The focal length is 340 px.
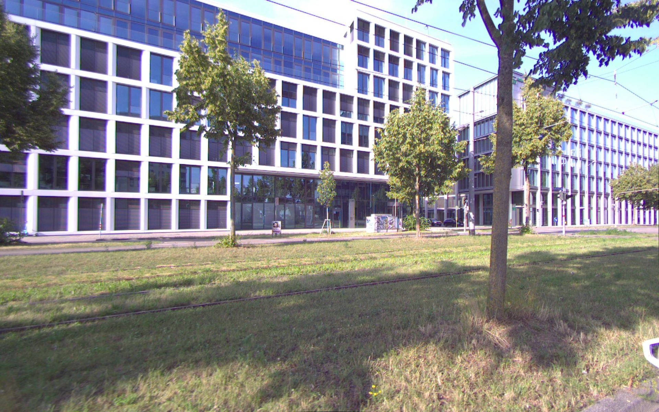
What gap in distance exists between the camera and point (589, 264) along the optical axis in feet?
30.0

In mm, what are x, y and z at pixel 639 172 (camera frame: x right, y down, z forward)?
(55210, -6258, 60666)

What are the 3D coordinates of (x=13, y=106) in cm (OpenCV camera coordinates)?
(-1649, -505, 1748)

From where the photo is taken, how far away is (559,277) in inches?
281

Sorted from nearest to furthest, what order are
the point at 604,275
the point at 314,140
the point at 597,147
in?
the point at 604,275 < the point at 314,140 < the point at 597,147

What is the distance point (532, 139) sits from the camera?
69.2ft

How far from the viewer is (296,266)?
8426 millimetres

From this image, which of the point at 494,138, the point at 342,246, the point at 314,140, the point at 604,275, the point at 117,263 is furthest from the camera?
the point at 314,140

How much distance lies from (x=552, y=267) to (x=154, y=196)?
33454mm

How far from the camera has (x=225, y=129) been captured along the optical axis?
43.8ft

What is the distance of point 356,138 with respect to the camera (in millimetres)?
44556

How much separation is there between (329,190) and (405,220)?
29.3 ft

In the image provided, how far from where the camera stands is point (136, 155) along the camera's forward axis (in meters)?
31.8

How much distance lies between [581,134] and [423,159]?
78.8 metres

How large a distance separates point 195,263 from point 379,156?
12476 mm

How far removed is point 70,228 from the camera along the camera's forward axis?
29311 mm

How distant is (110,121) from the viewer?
101 feet

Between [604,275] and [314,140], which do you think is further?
[314,140]

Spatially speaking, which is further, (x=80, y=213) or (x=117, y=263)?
(x=80, y=213)

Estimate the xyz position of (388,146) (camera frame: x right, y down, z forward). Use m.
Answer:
(3.04, -3.22, 18.33)

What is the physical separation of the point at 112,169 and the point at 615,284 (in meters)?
35.8

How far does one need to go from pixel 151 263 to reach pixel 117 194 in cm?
2633

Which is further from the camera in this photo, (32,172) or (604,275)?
(32,172)
